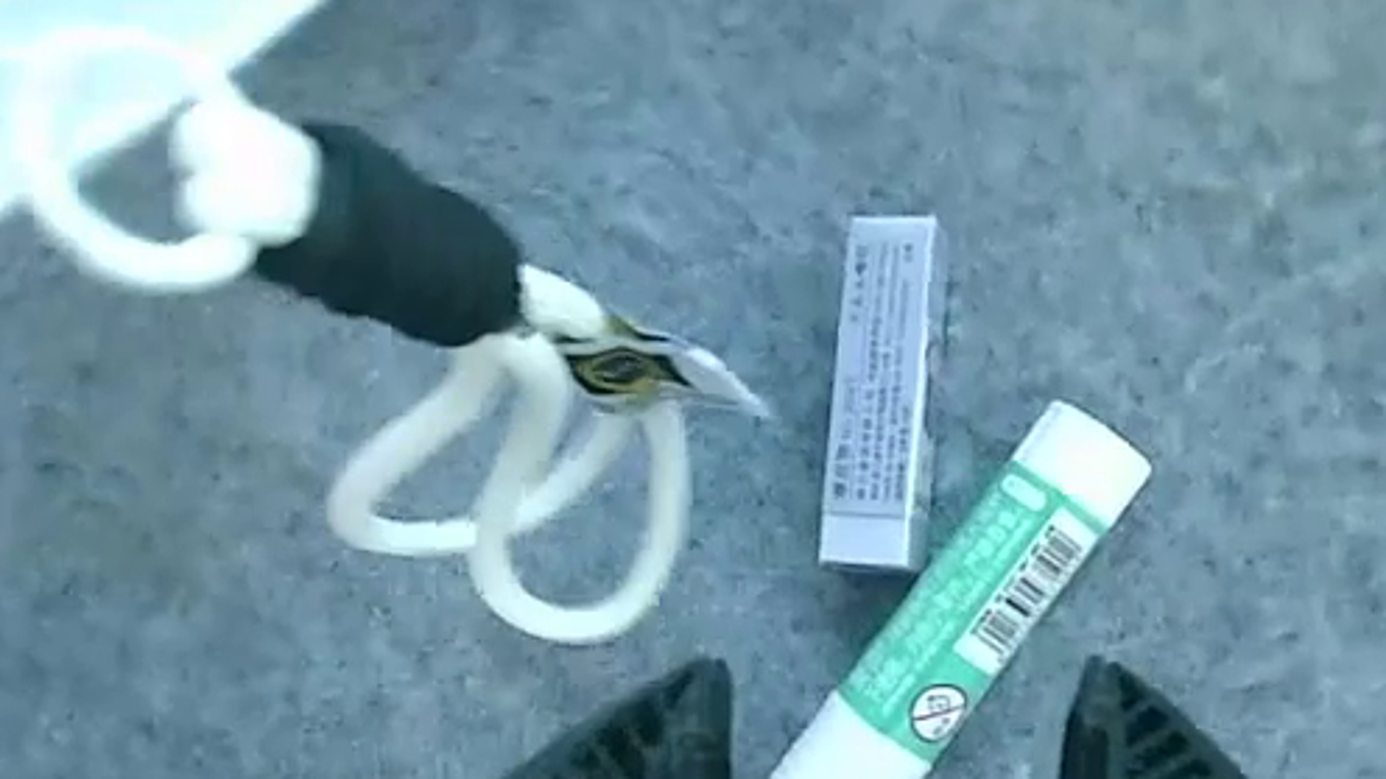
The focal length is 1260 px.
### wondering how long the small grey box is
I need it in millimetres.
61 mm

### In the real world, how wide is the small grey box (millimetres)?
16 mm

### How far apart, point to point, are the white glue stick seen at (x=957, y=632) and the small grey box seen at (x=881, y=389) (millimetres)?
43 mm

